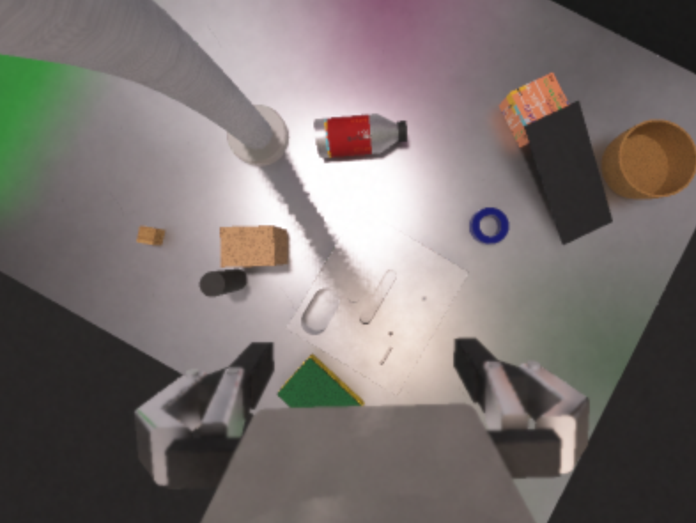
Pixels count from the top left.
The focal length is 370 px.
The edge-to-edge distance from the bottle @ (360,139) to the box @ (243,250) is 11.4 cm.
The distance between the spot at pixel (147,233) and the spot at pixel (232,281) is 15.7 cm.
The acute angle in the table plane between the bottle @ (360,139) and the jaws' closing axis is 4°.
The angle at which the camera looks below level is 86°.
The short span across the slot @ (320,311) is 3.9 cm.
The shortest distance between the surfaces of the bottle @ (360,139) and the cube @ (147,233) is 25.9 cm.
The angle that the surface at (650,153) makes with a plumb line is 89°.
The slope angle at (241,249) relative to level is 0°.
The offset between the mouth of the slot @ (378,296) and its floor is 1.2 cm.
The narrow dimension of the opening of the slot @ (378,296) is 1.8 cm.
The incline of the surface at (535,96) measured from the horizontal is 0°.
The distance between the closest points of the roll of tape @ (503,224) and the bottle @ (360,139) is 14.7 cm.
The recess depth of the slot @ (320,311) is 3.1 cm.
